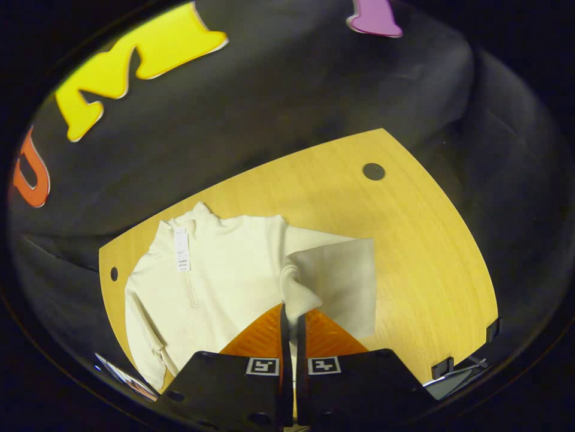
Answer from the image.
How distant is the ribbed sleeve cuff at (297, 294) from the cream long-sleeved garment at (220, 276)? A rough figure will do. 27 cm
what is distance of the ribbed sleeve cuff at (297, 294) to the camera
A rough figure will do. 13 cm
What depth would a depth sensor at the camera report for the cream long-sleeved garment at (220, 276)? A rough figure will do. 36 cm
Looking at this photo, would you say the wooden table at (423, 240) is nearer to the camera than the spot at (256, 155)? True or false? True
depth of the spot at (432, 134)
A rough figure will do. 52 cm
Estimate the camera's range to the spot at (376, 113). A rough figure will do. 43 cm
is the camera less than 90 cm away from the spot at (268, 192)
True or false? True
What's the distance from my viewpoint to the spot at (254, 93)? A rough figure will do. 31 cm
